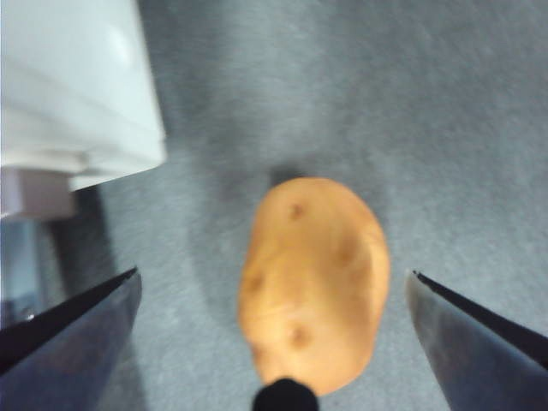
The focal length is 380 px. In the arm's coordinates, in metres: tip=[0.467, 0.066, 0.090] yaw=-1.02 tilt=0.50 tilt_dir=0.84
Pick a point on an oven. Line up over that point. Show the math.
Oven: at (77, 85)
Going straight down, the gripper lands at: (286, 275)
Error right in the image ~ -0.062 m
Error up in the image ~ 0.063 m
Image right, in the arm's axes = (cos(yaw), sin(yaw)) = (cos(-1.02), sin(-1.02)) = (0.523, -0.852)
Image up, in the arm's axes = (-sin(yaw), cos(yaw)) = (0.852, 0.523)
Move = error right * image right + error up * image up = -0.062 * (0.523, -0.852) + 0.063 * (0.852, 0.523) = (0.021, 0.086) m
Target = tip + move = (0.467, 0.066) + (0.021, 0.086) = (0.488, 0.152) m
Length of the move = sqrt(0.021**2 + 0.086**2) = 0.089 m
Lined up already (within 0.02 m)? 0.089 >= 0.02, so no
